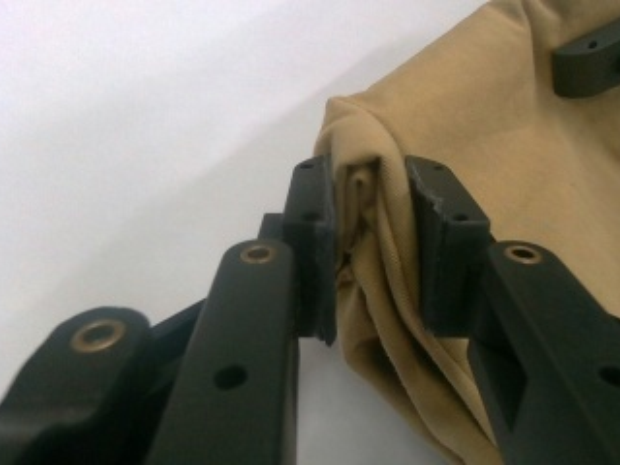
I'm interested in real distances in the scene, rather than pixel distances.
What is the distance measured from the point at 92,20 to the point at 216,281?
0.177m

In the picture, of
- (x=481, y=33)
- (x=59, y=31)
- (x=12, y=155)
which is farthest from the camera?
(x=59, y=31)

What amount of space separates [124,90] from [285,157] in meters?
0.072

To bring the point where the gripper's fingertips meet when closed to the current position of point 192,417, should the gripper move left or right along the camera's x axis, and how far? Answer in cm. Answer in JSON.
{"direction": "left", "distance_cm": 2.6}

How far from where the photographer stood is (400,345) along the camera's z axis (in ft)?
0.345

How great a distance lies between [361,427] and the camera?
0.448 feet

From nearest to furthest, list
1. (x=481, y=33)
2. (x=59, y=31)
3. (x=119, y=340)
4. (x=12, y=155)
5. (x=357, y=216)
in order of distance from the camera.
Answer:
(x=119, y=340) < (x=357, y=216) < (x=481, y=33) < (x=12, y=155) < (x=59, y=31)

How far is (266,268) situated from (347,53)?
0.550 feet

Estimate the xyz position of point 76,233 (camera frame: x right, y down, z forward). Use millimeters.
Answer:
(-80, 0, 150)

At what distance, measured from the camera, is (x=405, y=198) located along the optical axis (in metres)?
0.098

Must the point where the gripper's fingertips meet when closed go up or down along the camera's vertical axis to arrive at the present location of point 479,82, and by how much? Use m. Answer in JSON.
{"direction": "up", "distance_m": 0.045}

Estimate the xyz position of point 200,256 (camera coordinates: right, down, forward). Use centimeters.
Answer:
(-3.9, 0.9, 15.3)

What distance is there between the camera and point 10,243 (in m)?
0.145

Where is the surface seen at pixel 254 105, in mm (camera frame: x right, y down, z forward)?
(-24, -56, 187)

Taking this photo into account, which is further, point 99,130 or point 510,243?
point 99,130

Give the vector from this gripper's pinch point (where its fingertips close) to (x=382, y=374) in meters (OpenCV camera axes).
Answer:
(0.009, 0.047, 0.016)

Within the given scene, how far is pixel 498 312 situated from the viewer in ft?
0.228

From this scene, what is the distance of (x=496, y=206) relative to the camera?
14.7cm

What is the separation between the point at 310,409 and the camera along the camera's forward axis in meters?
0.137

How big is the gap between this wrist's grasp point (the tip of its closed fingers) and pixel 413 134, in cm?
3.3

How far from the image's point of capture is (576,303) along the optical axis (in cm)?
6.2

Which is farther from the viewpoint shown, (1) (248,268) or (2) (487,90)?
(2) (487,90)

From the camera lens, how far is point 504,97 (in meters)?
0.142

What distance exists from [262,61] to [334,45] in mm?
39
